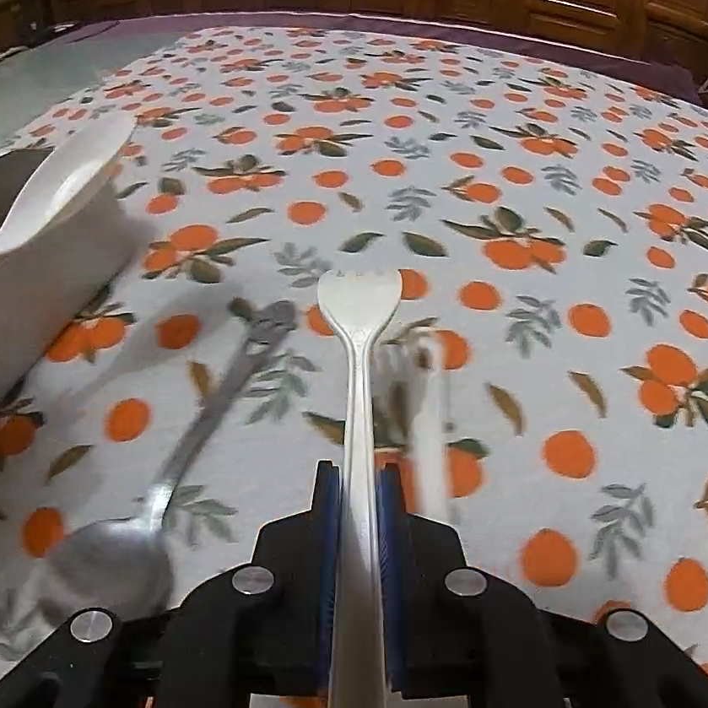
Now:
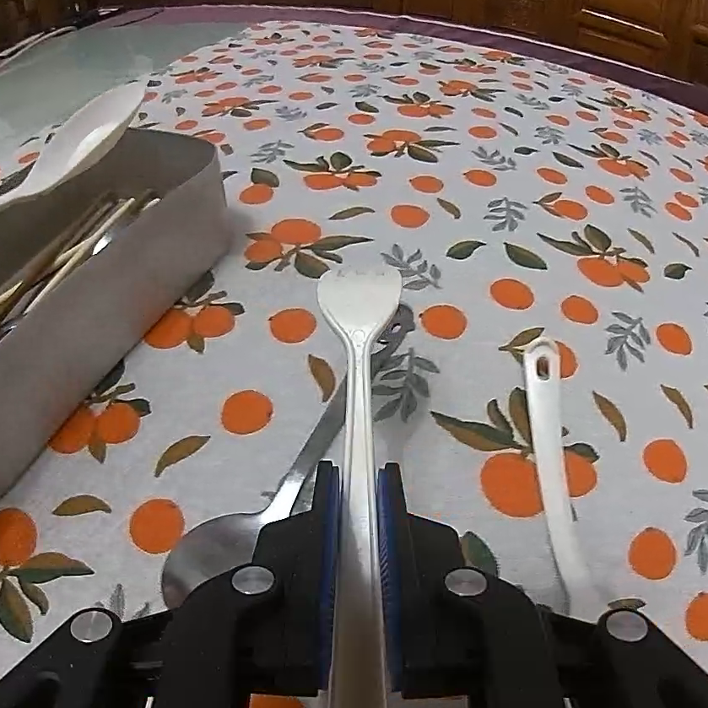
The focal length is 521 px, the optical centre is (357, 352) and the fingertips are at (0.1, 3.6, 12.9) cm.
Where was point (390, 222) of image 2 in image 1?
[287, 220]
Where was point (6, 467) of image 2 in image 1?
out of view
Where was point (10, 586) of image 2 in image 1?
out of view
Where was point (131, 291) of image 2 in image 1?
[28, 308]
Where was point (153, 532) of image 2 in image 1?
[39, 538]
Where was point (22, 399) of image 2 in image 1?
out of view
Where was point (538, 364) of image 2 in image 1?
[420, 356]
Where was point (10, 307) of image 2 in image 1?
out of view
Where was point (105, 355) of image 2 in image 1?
[9, 371]
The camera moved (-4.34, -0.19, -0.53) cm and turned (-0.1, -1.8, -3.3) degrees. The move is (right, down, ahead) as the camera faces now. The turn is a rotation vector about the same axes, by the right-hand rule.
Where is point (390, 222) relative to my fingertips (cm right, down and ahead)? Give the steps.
Same point in image 1: (287, 220)
Lens distortion: small
With the camera's turn undone = (287, 220) rotated by (0.1, 1.8, 3.3) degrees = (311, 216)
Disparity in x = 311 - 390 = -79 px
Pixels from centre = 311 - 357 = -46 px
Depth = (focal length * move right - pixels from centre * move ahead) / disparity = (521 * (-4.34) - (-46) * (-0.53)) / (-79) = (-2261.14 - 24.38) / (-79) = -2285.52 / (-79) = 28.9 cm
Right of the camera ≈ 1.9 cm
Down from the camera ≈ -7.4 cm
Offset = (right, down, depth) - fingertips = (1.9, -7.4, 28.9) - (0.1, 3.6, 12.9) = (1.8, -11.0, 16.0) cm
Between the fingers? no
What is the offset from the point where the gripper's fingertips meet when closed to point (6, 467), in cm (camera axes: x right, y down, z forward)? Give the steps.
Same point in image 1: out of view, so can't triangulate
Depth by eye ≈ 16.9 cm
Right of the camera ≈ -13.9 cm
Down from the camera ≈ 4.6 cm
Offset = (right, down, depth) - fingertips = (-13.9, 4.6, 16.9) - (0.1, 3.6, 12.9) = (-14.0, 1.0, 4.0) cm
Between the fingers? no
